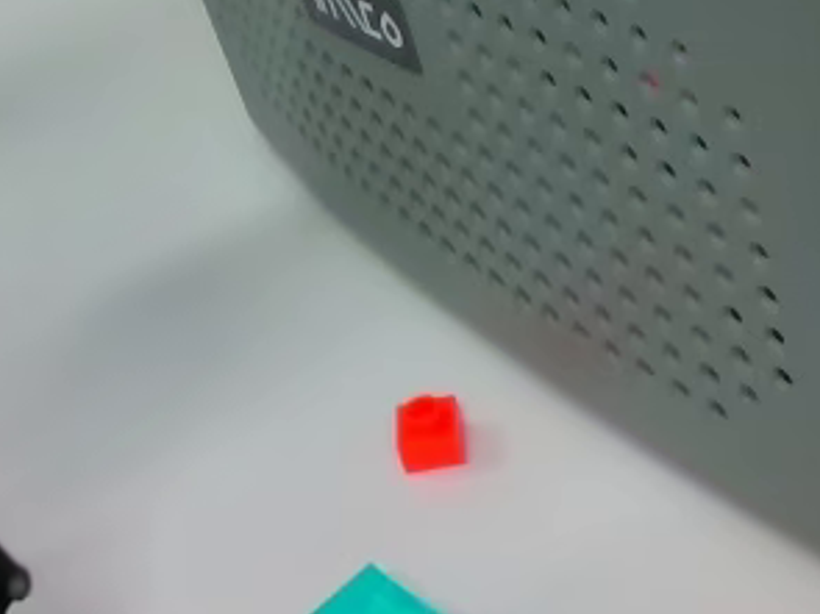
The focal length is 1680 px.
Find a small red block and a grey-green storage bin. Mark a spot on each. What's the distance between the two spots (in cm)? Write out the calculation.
Small red block: pixel (429, 426), depth ≈ 40.7 cm
Grey-green storage bin: pixel (687, 9), depth ≈ 28.0 cm
Offset in the image plane ≈ 9.8 cm
Depth offset = 40.7 - 28.0 = 12.7 cm
Total distance = √(offset in the image plane² + depth offset²) = √(9.8² + 12.7²) = 16.0 cm
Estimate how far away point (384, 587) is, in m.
0.372
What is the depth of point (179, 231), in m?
0.530
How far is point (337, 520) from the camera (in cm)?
40.7
